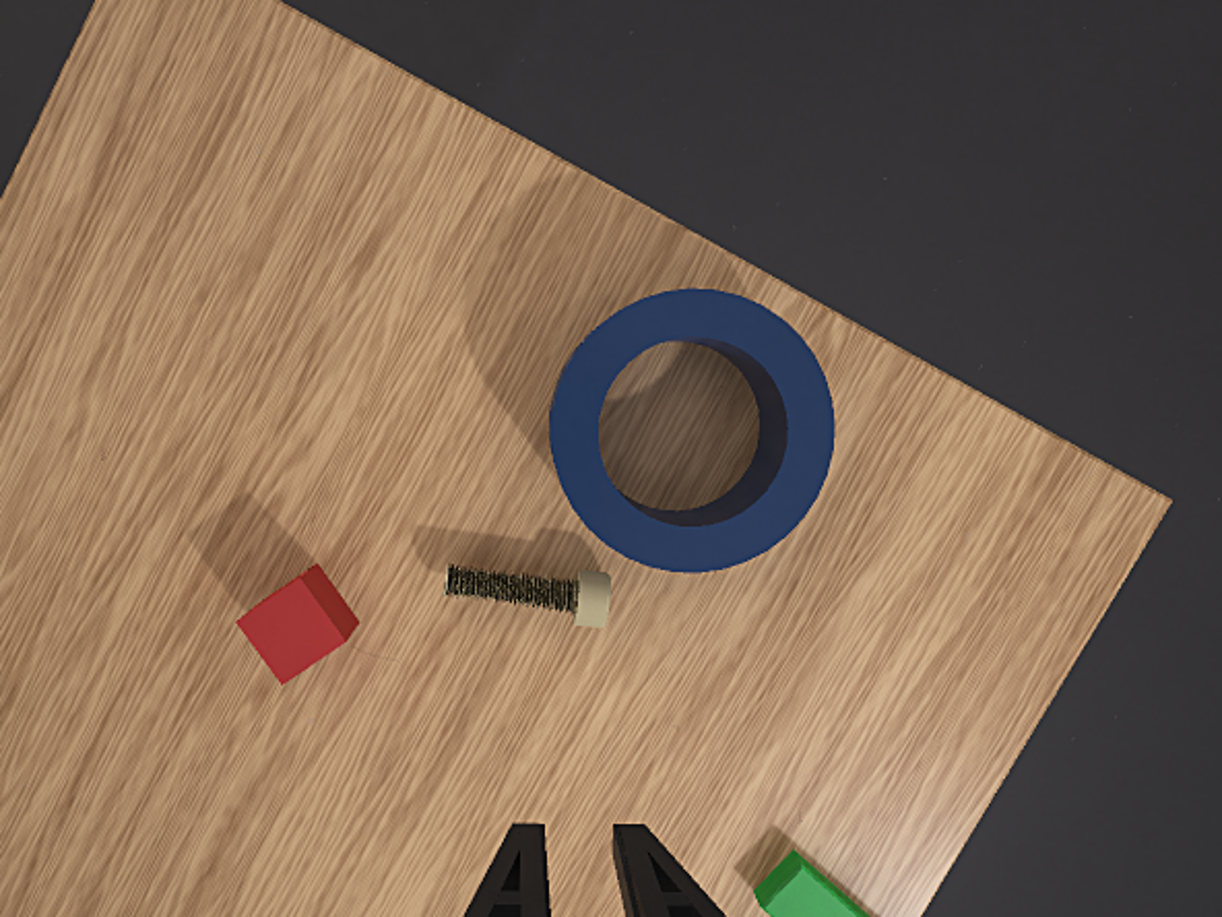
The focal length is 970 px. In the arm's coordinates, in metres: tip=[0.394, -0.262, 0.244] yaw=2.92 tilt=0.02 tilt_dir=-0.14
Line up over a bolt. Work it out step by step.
Bolt: at (537, 591)
Spot straight below the gripper: (543, 513)
Gap right in the picture: about -0.003 m
Gap up in the picture: about -0.032 m
Picture right, in the arm's axes = (cos(yaw), sin(yaw)) = (cos(2.92), sin(2.92)) = (-0.976, 0.220)
Picture up, in the arm's axes = (-sin(yaw), cos(yaw)) = (-0.220, -0.976)
Move = gap right * picture right + gap up * picture up = -0.003 * (-0.976, 0.220) + (-0.032) * (-0.220, -0.976) = (0.010, 0.031) m
Target = tip + move = (0.394, -0.262) + (0.010, 0.031) = (0.404, -0.231) m
Length of the move = sqrt(0.010^2 + 0.031^2) = 0.033 m
Lined up to begin with (within 0.02 m)? 0.033 >= 0.02, so no
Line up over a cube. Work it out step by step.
Cube: at (298, 624)
Spot straight below the gripper: (543, 513)
Gap right in the picture: about -0.103 m
Gap up in the picture: about -0.046 m
Picture right, in the arm's axes = (cos(yaw), sin(yaw)) = (cos(2.92), sin(2.92)) = (-0.976, 0.220)
Picture up, in the arm's axes = (-sin(yaw), cos(yaw)) = (-0.220, -0.976)
Move = gap right * picture right + gap up * picture up = -0.103 * (-0.976, 0.220) + (-0.046) * (-0.220, -0.976) = (0.111, 0.022) m
Target = tip + move = (0.394, -0.262) + (0.111, 0.022) = (0.505, -0.240) m
Length of the move = sqrt(0.111^2 + 0.022^2) = 0.113 m
Lined up to begin with (within 0.02 m)? 0.113 >= 0.02, so no
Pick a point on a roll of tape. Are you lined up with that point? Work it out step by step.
Roll of tape: at (770, 469)
Spot straight below the gripper: (543, 513)
Gap right in the picture: about 0.092 m
Gap up in the picture: about 0.026 m
Picture right, in the arm's axes = (cos(yaw), sin(yaw)) = (cos(2.92), sin(2.92)) = (-0.976, 0.220)
Picture up, in the arm's axes = (-sin(yaw), cos(yaw)) = (-0.220, -0.976)
Move = gap right * picture right + gap up * picture up = 0.092 * (-0.976, 0.220) + 0.026 * (-0.220, -0.976) = (-0.096, -0.005) m
Target = tip + move = (0.394, -0.262) + (-0.096, -0.005) = (0.298, -0.267) m
Length of the move = sqrt((-0.096)^2 + (-0.005)^2) = 0.096 m
Lined up (within 0.02 m)? 0.096 >= 0.02, so no
